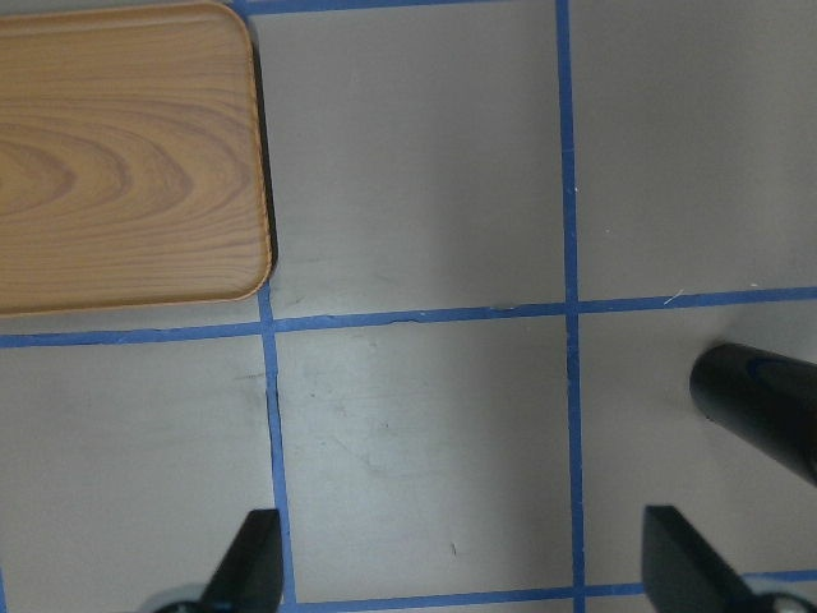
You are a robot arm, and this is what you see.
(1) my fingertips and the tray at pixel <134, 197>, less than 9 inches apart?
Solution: No.
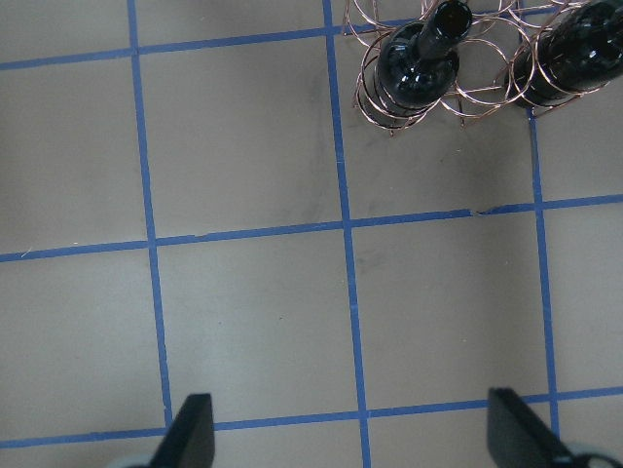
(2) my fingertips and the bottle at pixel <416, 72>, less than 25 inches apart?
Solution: Yes.
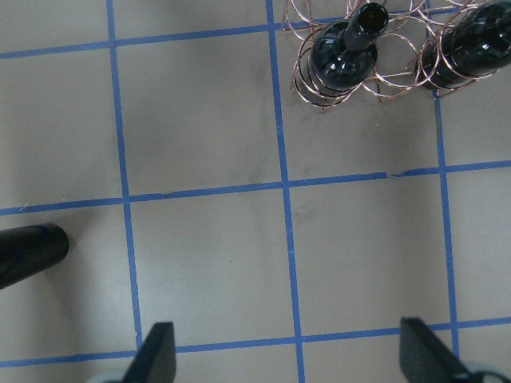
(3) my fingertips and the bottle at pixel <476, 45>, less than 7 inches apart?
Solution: No.
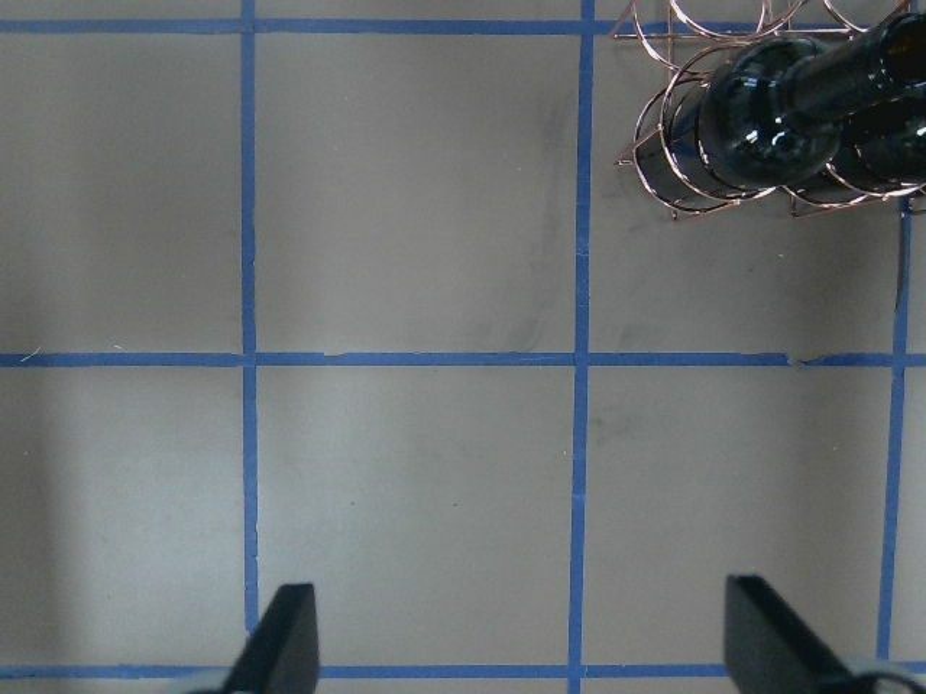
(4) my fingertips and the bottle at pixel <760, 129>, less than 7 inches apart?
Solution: No.
